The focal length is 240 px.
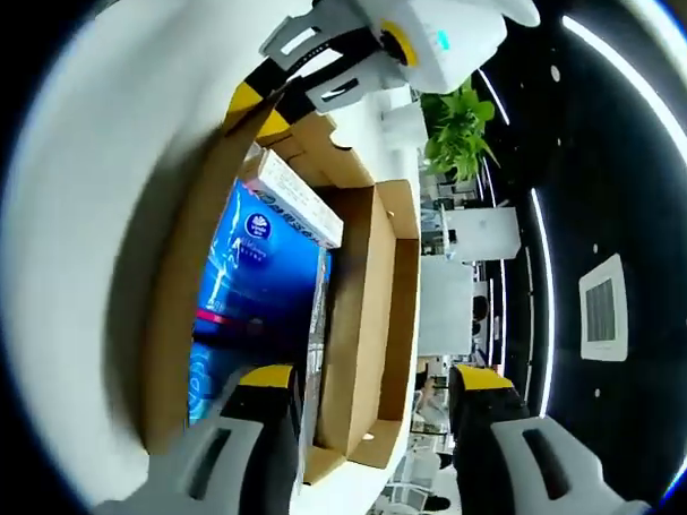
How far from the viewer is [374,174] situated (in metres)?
0.525

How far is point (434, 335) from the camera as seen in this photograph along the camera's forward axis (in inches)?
40.11

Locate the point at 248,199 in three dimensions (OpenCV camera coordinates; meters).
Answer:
(-0.065, -0.039, 0.151)

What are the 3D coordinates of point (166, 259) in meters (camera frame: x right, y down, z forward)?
(-0.120, 0.001, 0.129)

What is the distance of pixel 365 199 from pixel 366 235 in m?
0.046

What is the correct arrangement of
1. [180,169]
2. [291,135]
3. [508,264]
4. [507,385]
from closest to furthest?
[507,385] < [180,169] < [291,135] < [508,264]

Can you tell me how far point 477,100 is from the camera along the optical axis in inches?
18.38

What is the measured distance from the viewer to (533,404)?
2.724 m

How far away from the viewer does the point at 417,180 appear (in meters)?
1.000

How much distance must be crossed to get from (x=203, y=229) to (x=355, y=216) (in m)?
0.175

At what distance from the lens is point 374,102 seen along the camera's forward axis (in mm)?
589

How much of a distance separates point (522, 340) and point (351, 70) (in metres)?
5.405

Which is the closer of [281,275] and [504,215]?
[281,275]

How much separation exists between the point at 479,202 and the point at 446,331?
15.130 feet

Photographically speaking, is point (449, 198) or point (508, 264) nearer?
point (508, 264)

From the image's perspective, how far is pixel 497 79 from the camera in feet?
10.012

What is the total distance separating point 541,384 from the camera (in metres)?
2.692

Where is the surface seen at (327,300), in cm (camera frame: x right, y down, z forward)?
(-1.5, 4.1, 22.8)

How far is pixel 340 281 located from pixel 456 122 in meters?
0.573

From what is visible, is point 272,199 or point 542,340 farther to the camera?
point 542,340

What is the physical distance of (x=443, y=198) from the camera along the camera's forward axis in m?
4.915

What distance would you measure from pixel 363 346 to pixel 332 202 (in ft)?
0.540

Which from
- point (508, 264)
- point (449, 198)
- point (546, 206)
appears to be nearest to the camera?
point (546, 206)
